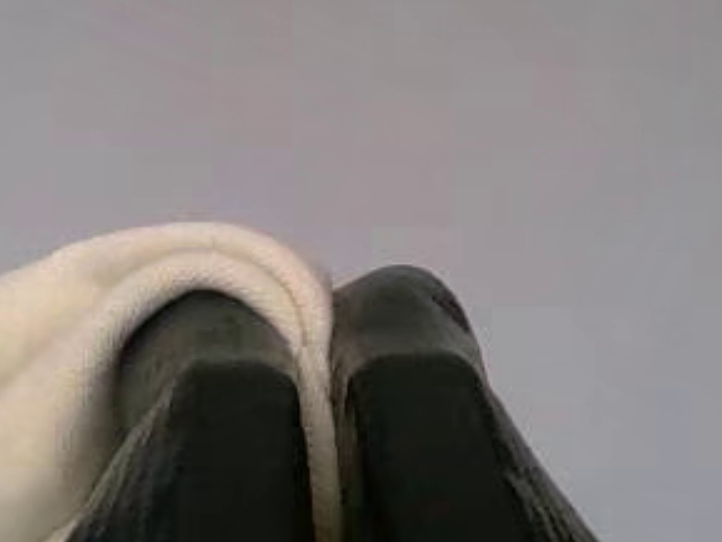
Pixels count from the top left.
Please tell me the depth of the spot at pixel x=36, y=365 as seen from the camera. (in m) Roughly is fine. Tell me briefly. 0.09 m from the camera.
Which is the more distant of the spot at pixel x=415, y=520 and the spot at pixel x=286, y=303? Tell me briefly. That's the spot at pixel x=286, y=303.
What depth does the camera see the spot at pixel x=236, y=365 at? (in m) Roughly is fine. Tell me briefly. Looks like 0.08 m.
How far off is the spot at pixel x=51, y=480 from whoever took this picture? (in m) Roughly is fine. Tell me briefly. Maybe 0.09 m.
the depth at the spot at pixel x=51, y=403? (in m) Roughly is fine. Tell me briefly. I'd estimate 0.09 m.
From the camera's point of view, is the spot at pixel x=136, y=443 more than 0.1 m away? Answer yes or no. no
